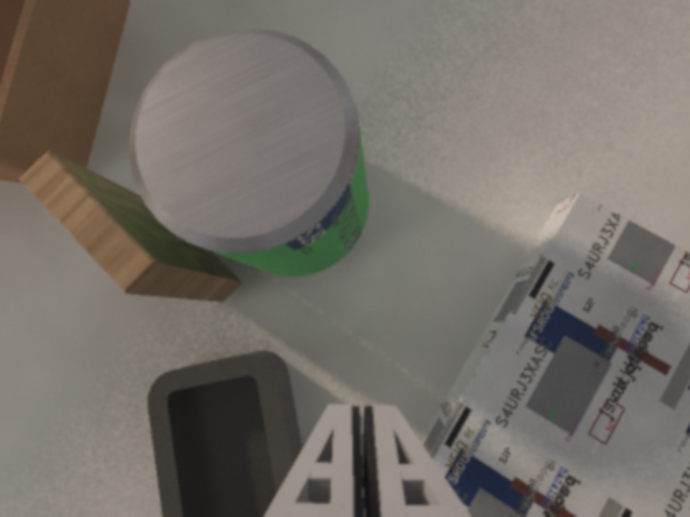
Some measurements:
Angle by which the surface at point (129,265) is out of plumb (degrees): 90
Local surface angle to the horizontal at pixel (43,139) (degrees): 90
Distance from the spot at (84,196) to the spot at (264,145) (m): 0.061
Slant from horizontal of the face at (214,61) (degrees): 0
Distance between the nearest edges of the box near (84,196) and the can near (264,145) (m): 0.009
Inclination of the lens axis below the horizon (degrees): 83
